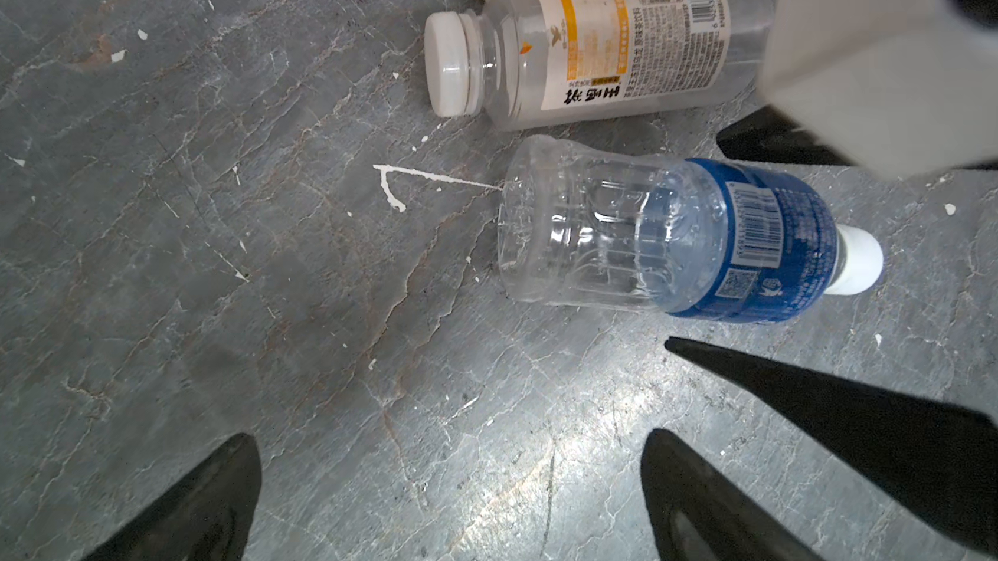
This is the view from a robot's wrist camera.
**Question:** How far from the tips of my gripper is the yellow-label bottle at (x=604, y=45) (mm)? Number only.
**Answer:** 149

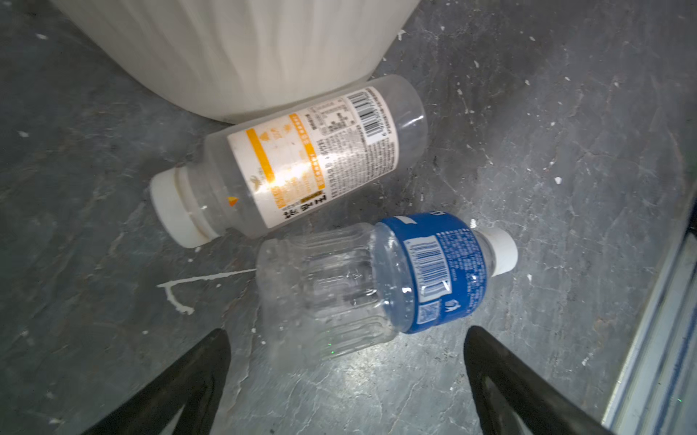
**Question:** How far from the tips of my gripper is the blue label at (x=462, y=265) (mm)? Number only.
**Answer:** 73

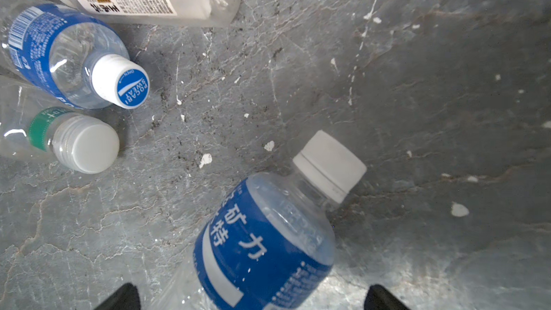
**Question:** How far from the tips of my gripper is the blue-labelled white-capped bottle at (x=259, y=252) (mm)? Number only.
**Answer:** 15

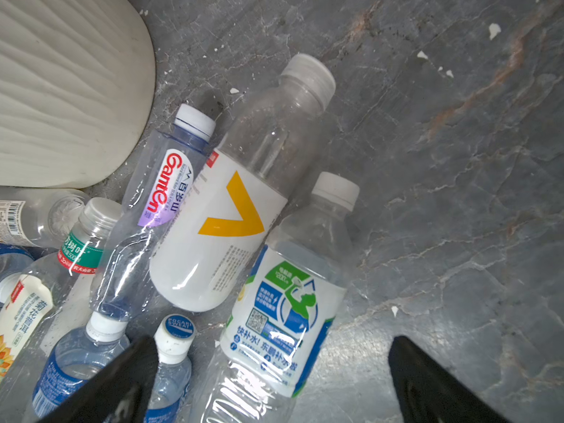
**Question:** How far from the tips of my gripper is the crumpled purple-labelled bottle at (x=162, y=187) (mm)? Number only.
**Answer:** 145

